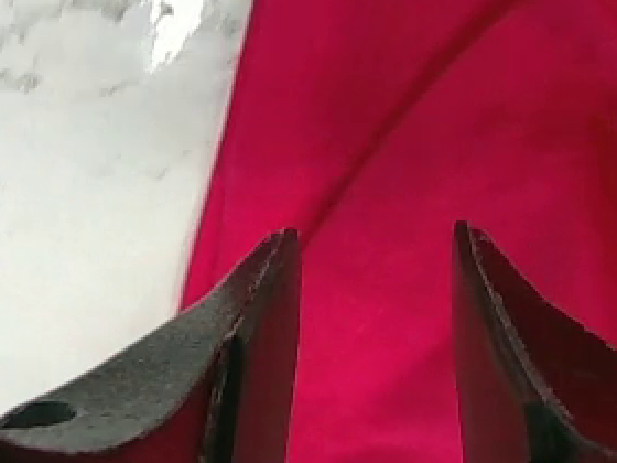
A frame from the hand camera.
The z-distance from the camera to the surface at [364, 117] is 16.0 cm.
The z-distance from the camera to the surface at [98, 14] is 15.4 cm.
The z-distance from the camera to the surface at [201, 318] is 10.6 cm.
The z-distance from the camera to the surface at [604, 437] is 6.7 cm.
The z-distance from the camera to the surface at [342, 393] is 19.5 cm.
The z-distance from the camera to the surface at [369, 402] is 19.5 cm.
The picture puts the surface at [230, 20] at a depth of 15.2 cm.
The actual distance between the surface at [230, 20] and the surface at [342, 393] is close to 8.7 cm.
